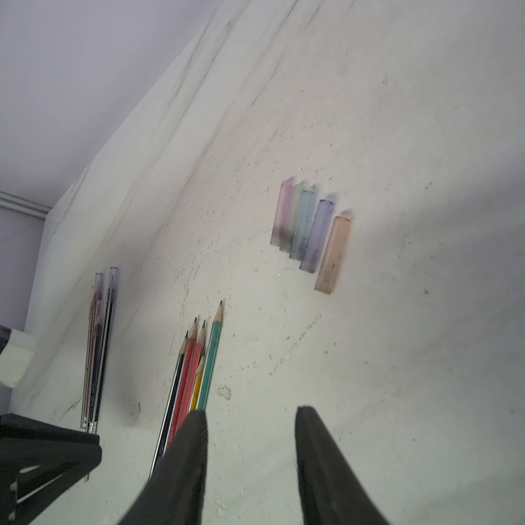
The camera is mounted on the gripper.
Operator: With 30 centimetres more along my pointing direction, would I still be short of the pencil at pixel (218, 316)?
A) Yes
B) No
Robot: B) No
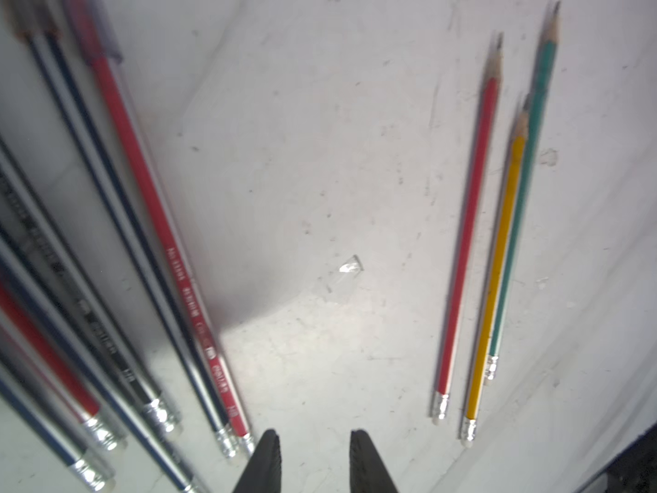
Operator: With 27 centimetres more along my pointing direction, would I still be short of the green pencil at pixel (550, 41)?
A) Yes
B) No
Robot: B) No
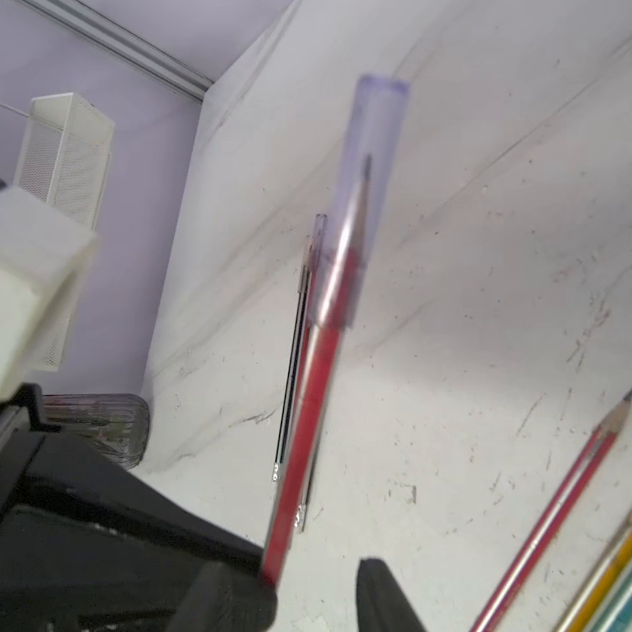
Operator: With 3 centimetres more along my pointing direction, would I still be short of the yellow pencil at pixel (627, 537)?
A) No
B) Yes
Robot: B) Yes
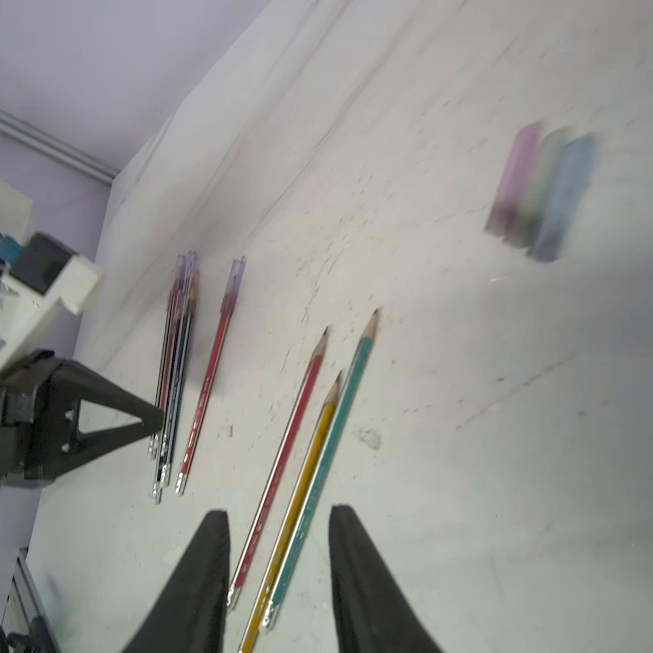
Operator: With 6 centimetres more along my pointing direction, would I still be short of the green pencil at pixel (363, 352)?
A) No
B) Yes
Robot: B) Yes
